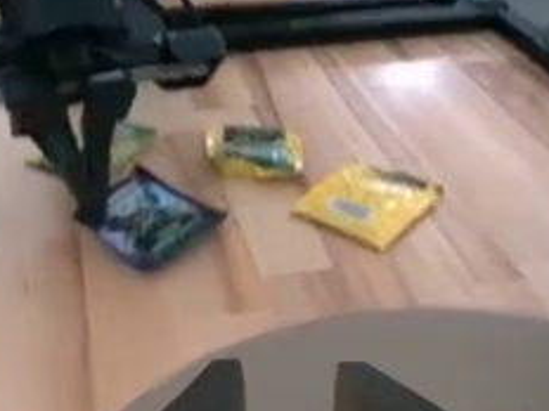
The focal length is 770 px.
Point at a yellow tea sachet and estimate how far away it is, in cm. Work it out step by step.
Position in the image: (367, 201)
Endpoints: (323, 181), (416, 221)
Size in pixels = √((416 - 323)² + (221 - 181)²) = 101 px
Real size ≈ 6.5 cm
Depth = focal length × real size / size in pixels = 770 × 6.5 / 101 = 49.6 cm
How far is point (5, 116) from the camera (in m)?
0.572
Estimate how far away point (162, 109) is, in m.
0.577
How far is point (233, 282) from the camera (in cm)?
41.1
